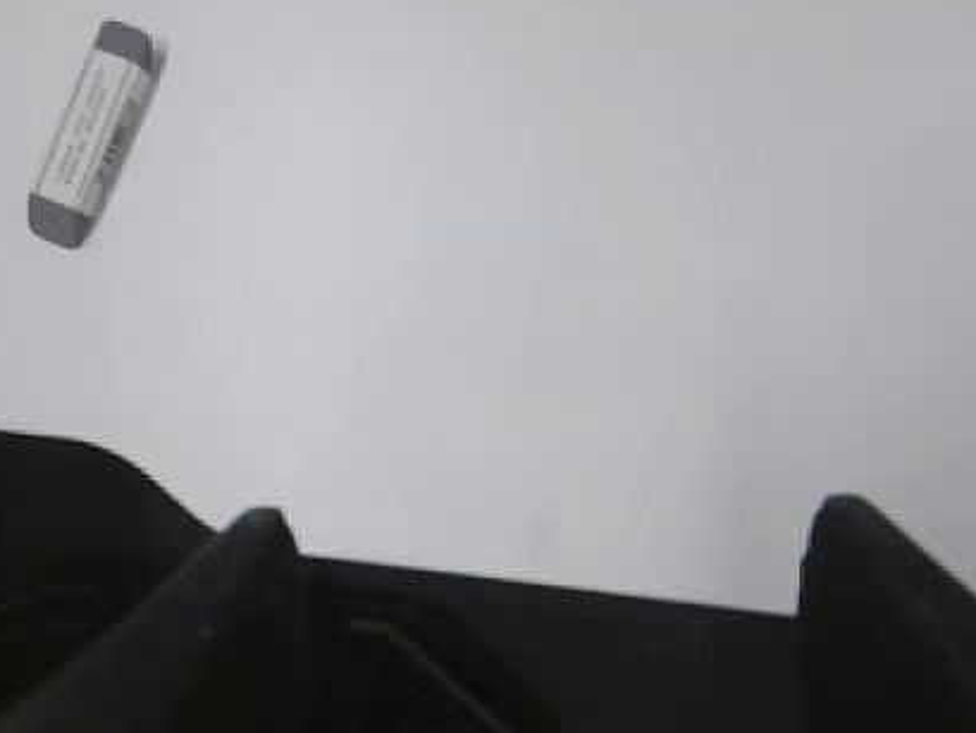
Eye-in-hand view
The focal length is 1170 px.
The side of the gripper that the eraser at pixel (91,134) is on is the left.
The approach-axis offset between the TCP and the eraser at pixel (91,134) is 23.9 cm.
